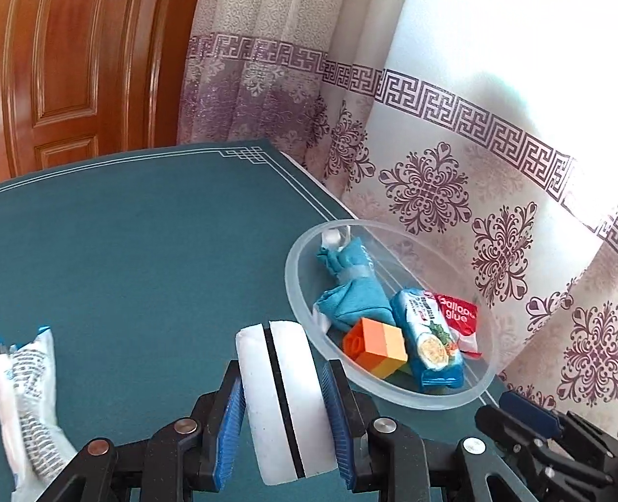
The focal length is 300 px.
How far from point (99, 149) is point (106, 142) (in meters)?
0.03

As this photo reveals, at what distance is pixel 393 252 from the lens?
1.188ft

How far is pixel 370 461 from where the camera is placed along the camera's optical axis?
2.45 inches

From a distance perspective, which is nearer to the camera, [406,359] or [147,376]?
[147,376]

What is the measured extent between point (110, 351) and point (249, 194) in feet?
0.89

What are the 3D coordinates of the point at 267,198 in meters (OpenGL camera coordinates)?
(-0.055, 0.072, -0.398)

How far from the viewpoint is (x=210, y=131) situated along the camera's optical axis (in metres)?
0.50

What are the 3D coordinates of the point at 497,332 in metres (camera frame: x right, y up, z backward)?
(0.198, -0.077, -0.261)

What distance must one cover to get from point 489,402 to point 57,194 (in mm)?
568

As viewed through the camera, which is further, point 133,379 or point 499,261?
point 499,261

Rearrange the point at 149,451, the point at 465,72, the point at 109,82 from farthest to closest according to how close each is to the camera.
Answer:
the point at 109,82 → the point at 465,72 → the point at 149,451

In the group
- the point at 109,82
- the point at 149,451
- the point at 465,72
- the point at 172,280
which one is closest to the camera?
the point at 149,451

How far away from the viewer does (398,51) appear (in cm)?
30.9

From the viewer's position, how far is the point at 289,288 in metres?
0.23

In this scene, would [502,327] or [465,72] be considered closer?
[502,327]

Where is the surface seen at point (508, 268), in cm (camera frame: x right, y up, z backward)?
(21.6, -1.1, -27.4)

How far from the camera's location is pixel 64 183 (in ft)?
1.03

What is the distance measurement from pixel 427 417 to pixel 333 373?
0.16 meters

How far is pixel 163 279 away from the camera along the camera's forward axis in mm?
244

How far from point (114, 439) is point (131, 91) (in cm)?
82.3

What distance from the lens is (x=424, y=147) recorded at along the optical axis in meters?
0.36

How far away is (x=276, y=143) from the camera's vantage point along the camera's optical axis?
22.50 inches

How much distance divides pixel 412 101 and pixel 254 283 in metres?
0.29
